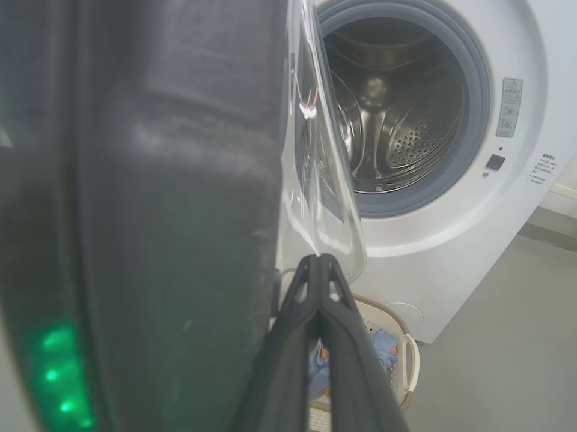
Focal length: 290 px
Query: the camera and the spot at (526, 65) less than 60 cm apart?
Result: Yep
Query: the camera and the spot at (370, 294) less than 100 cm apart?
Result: Yep
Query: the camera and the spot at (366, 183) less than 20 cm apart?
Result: Nope
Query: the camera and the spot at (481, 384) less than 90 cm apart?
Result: Yep
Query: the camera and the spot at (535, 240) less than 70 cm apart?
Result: Nope
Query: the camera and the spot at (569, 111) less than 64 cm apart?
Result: Yep
